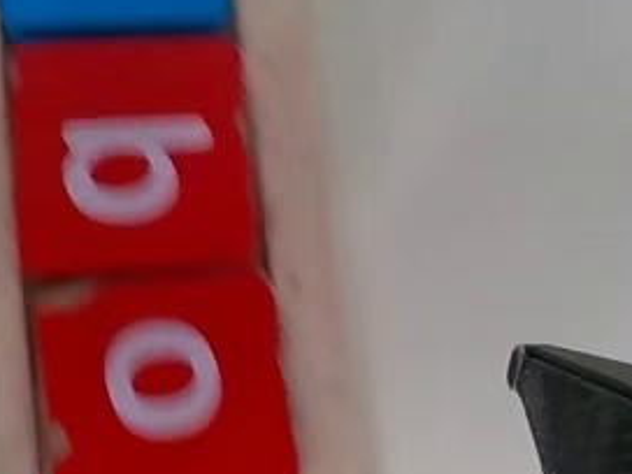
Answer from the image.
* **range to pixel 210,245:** 118 mm
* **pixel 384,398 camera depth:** 124 mm
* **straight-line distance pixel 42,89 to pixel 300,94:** 35 mm
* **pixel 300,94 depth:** 128 mm
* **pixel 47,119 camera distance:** 116 mm
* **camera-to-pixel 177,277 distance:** 116 mm
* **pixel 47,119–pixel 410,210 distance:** 51 mm
